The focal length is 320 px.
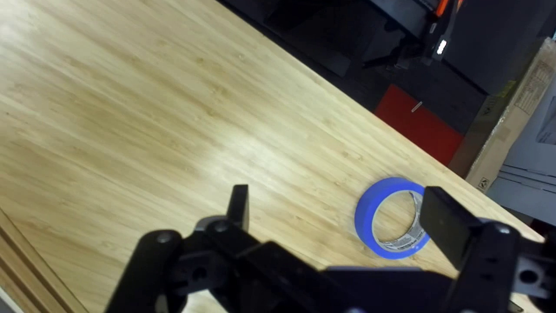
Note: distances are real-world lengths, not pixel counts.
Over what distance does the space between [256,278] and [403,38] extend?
21.09 inches

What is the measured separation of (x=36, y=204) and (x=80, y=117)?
102 mm

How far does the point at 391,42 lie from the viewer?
50.91 inches

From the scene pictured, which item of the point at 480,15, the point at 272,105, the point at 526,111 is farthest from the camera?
the point at 526,111

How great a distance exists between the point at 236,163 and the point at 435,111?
1.29 metres

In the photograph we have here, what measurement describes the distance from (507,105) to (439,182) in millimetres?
1177

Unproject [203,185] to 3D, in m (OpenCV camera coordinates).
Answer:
(-0.085, 0.031, 0.363)

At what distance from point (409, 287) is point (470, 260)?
0.065 ft

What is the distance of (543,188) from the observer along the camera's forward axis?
1.26 meters

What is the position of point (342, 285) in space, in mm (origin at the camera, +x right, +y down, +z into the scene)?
(16, 32, 81)

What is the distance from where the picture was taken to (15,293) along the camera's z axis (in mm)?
313

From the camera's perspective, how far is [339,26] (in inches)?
47.79

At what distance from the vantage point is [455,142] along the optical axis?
145.5 centimetres

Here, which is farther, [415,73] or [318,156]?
[415,73]

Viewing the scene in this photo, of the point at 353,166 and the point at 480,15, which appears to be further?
the point at 480,15

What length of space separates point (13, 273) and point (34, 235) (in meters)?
0.04

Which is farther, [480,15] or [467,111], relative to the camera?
[467,111]

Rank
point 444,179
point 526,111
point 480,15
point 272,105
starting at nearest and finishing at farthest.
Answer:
1. point 272,105
2. point 444,179
3. point 480,15
4. point 526,111

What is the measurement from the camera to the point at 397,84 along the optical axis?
1.33m

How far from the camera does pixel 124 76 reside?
323 mm

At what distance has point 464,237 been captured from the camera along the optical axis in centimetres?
12.6

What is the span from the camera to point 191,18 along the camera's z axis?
32.7cm

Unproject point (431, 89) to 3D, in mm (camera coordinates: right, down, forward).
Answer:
(665, -295, 1377)
